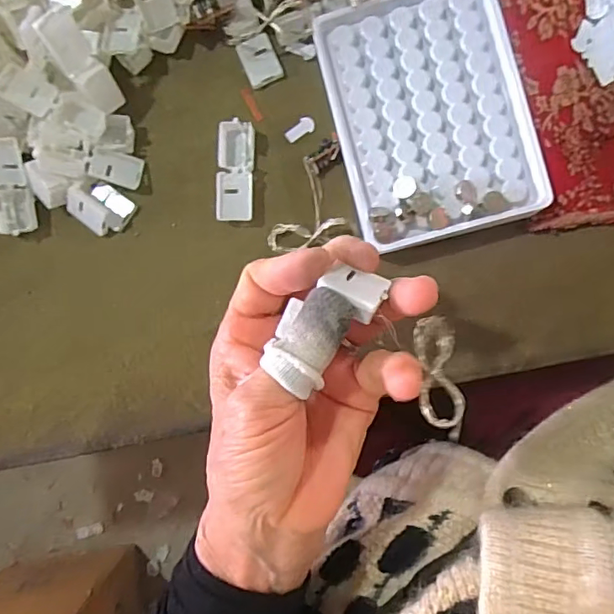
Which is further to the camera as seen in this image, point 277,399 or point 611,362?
point 611,362

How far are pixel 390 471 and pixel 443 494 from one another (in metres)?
0.04

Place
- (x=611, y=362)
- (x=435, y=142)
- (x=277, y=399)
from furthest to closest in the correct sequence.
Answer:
(x=611, y=362)
(x=435, y=142)
(x=277, y=399)

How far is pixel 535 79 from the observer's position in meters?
0.28

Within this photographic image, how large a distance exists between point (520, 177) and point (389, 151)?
0.226ft

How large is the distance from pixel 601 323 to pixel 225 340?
205 mm

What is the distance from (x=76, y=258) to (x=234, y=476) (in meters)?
0.18

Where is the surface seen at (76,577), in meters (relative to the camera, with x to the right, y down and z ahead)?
(-0.384, 0.449, 0.856)

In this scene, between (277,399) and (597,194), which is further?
(597,194)

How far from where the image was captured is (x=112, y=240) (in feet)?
1.01

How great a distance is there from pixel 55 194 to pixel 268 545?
0.23m

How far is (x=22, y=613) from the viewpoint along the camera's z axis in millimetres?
783

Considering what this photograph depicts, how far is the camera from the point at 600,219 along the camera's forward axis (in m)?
0.27

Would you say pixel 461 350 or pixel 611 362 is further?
pixel 611 362

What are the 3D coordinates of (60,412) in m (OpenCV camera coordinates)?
(-0.145, 0.062, 0.303)

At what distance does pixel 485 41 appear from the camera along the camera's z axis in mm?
268

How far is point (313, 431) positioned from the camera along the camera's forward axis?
0.23 meters

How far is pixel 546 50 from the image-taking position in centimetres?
27.1

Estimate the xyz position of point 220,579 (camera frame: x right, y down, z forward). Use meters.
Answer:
(-0.038, 0.122, 0.229)

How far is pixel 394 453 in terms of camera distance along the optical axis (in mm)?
350

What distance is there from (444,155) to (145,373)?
0.21m

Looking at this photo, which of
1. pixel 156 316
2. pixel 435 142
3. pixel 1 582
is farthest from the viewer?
pixel 1 582

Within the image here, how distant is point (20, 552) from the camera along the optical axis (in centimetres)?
104.4
